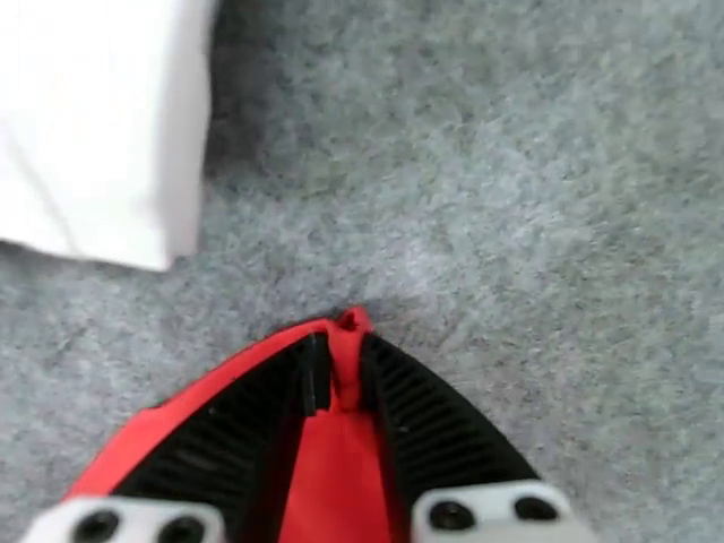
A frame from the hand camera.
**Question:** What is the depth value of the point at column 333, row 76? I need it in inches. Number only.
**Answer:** 3.9

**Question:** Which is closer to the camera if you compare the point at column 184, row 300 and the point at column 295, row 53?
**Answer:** point at column 295, row 53

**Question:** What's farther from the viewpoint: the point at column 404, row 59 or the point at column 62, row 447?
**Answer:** point at column 62, row 447

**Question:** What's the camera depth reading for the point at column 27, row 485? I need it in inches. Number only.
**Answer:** 5.5

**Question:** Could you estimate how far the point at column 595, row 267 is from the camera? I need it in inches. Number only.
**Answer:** 4.8

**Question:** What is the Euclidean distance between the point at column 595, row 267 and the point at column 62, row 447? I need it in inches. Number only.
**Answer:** 5.6

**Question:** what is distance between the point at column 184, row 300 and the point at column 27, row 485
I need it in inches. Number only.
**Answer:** 3.0

